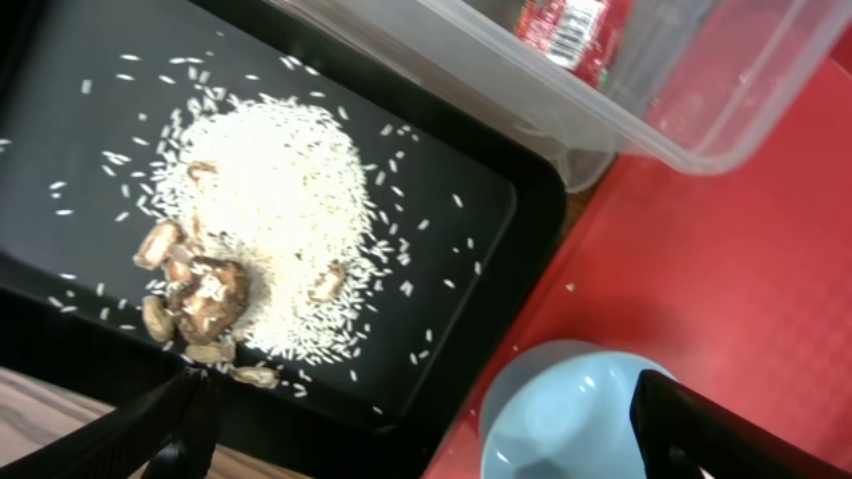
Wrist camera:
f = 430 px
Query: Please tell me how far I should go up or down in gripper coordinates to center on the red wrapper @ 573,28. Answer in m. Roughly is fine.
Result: The up/down move of the end effector in its own frame that lines it up with the red wrapper @ 573,28 is 0.07 metres up.
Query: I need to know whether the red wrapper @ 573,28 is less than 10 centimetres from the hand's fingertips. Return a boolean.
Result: false
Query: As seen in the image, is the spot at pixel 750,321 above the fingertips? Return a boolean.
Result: True.
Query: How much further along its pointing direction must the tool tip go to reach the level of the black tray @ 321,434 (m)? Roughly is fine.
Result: 0.09 metres forward.
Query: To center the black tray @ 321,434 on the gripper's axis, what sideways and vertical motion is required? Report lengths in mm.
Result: The in-plane displacement from the gripper axis to the black tray @ 321,434 amounts to 57 millimetres to the left and 127 millimetres down.
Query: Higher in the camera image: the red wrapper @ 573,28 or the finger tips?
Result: The red wrapper @ 573,28 is higher in the camera image.
